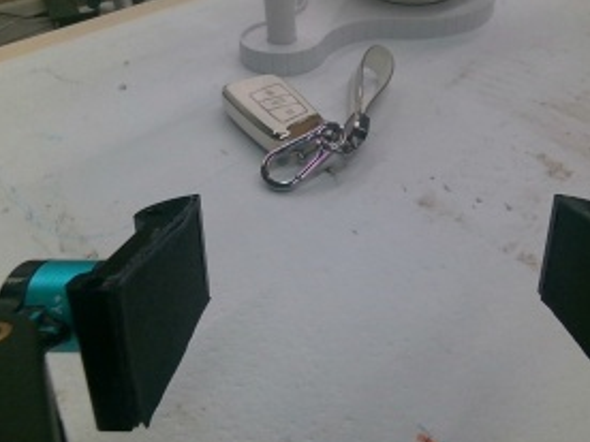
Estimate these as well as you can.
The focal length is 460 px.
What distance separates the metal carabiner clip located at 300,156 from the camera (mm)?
237 millimeters.
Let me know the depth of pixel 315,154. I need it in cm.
23.5 centimeters.
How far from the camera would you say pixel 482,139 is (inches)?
9.8 inches.
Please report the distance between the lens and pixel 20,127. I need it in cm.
27.6 centimeters.
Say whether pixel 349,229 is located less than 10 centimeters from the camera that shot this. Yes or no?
No.
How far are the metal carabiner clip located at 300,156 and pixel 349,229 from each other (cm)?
5.3 centimeters.
